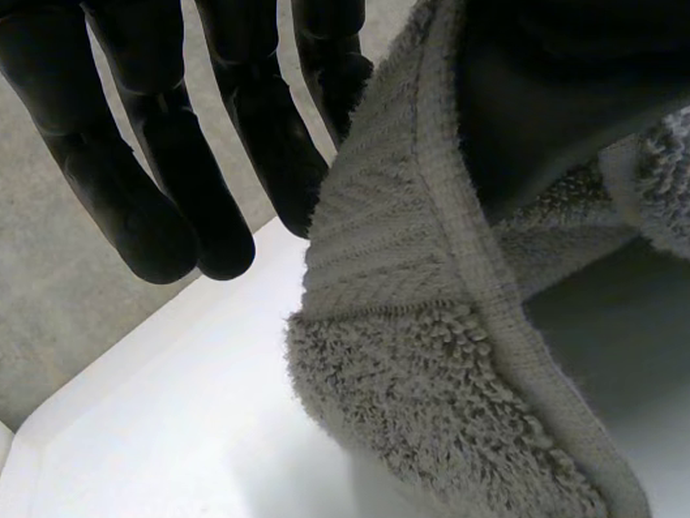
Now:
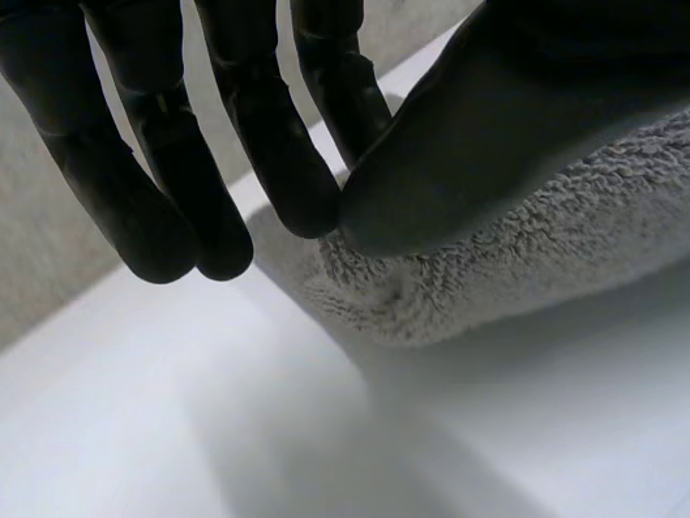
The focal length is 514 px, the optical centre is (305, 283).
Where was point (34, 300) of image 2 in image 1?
[126, 312]
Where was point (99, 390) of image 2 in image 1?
[185, 362]
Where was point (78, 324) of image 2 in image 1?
[163, 325]
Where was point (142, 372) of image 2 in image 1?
[218, 345]
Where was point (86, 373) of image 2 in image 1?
[173, 354]
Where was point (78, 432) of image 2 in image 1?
[172, 390]
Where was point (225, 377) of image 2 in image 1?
[281, 337]
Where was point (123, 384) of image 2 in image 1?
[203, 355]
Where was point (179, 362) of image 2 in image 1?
[246, 334]
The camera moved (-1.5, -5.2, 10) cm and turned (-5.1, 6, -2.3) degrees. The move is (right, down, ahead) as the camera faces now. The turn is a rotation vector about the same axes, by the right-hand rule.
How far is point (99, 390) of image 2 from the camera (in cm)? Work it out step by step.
In image 1: (185, 362)
Lens distortion: small
Without the rotation = (185, 362) rotated by (5.1, -6, 2.3) degrees = (126, 311)
Shift in y = 311 − 390 = -79 px
Pixels from centre = 311 − 283 = 28 px
Depth = (focal length × move down − pixels from centre × move ahead) ÷ shift = (514 × (-5.2) − 28 × 10) ÷ (-79) = (-2672.8 − 280) ÷ (-79) = -2952.8 ÷ (-79) = 37.4 cm
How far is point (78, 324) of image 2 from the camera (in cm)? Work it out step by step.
In image 1: (163, 325)
Lens distortion: small
Without the rotation = (163, 325) rotated by (5.1, -6, 2.3) degrees = (103, 273)
Shift in y = 273 − 324 = -51 px
Pixels from centre = 273 − 283 = -10 px
Depth = (focal length × move down − pixels from centre × move ahead) ÷ shift = (514 × (-5.2) − (-10) × 10) ÷ (-51) = (-2672.8 − (-100)) ÷ (-51) = -2572.8 ÷ (-51) = 50.4 cm
